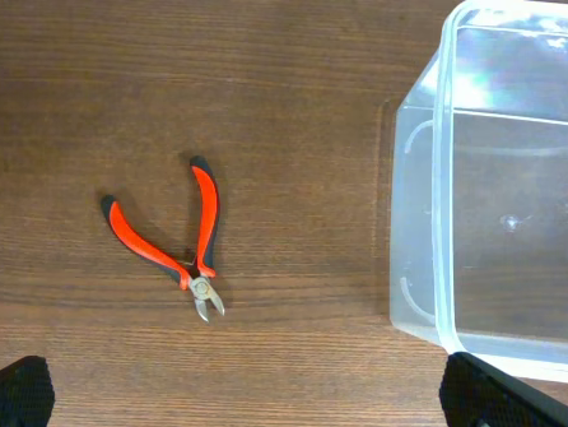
Question: What's the lateral misalignment of the orange pliers relative to the jaws? In mm, please. A rough figure will do.
Answer: 37 millimetres to the left

Question: Under 100 millimetres from my fingertips to the container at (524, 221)?
Answer: no

Question: From the fingertips, how far forward (along the gripper axis) is the orange pliers? In mm, please. A rough figure will do.
Answer: 157 millimetres

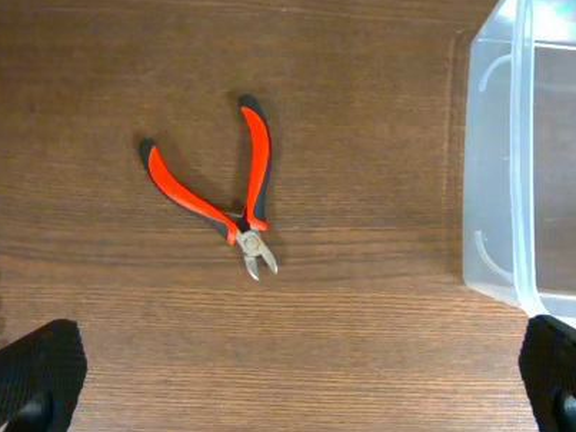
Question: What's the lateral misalignment of the orange pliers relative to the jaws? In mm, please. A rough figure will do.
Answer: 38 millimetres to the left

Question: From the fingertips, how far forward (along the gripper axis) is the orange pliers? In mm, please. A rough figure will do.
Answer: 164 millimetres

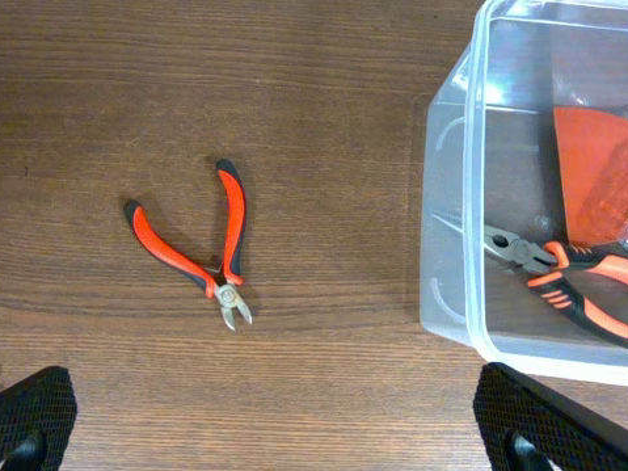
Question: What's the lateral misalignment of the orange scraper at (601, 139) relative to the jaws? In mm, please. A rough figure will do.
Answer: 230 millimetres to the right

Question: From the fingertips, how far forward (along the gripper axis) is the orange scraper? In mm, please. A rough figure will do.
Answer: 230 millimetres

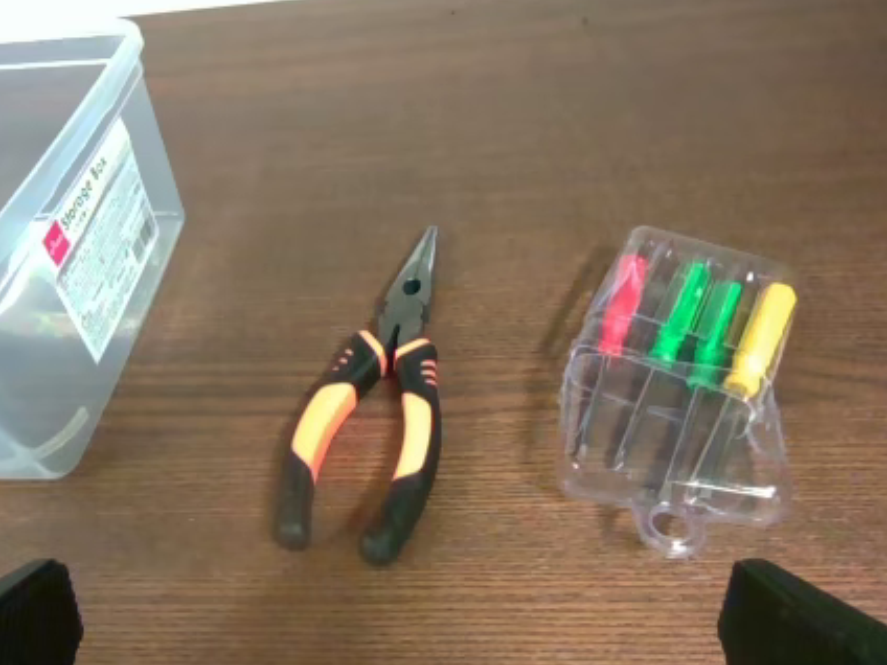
Question: From the fingertips, how far forward (along the gripper axis) is the orange pliers? In mm, please. A rough figure will do.
Answer: 180 millimetres

